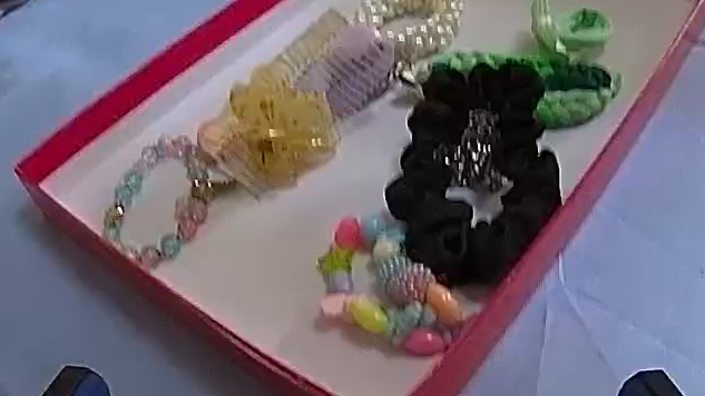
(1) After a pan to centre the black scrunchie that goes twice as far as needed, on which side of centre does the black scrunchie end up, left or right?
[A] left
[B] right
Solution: [A] left
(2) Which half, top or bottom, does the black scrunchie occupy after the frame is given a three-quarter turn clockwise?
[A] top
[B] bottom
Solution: [A] top
